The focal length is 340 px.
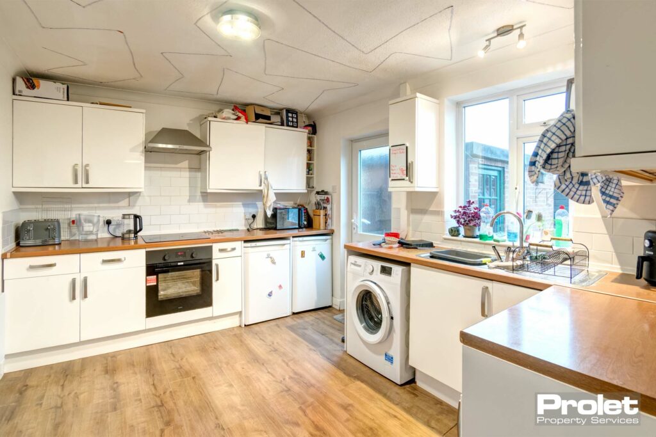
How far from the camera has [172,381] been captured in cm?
241

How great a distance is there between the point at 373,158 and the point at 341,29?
67.9 inches

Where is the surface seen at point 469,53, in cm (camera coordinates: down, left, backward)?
(-115, -99, -239)

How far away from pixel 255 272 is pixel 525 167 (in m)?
2.54

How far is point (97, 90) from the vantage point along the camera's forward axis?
3188 millimetres

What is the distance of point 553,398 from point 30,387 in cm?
305

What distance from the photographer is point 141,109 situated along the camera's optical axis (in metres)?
3.13

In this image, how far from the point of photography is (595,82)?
82 centimetres

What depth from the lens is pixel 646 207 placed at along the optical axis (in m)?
1.81

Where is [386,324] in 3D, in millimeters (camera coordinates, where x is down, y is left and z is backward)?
(733, -404, -2359)

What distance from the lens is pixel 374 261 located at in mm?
2535

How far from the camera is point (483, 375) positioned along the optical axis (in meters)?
0.97

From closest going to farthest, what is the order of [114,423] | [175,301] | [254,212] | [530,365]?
[530,365]
[114,423]
[175,301]
[254,212]

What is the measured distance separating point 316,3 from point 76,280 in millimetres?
2622

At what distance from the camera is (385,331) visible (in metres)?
2.37

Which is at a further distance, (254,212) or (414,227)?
(254,212)

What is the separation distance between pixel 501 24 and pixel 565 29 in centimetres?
38

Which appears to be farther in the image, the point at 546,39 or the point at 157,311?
the point at 157,311

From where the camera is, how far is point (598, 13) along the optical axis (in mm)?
811

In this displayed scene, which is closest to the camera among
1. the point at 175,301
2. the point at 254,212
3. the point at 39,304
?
the point at 39,304

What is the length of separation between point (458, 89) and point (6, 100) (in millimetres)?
3389

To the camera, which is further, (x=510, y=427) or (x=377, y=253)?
(x=377, y=253)

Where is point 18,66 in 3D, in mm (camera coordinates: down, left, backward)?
(-1173, 2384, -2633)
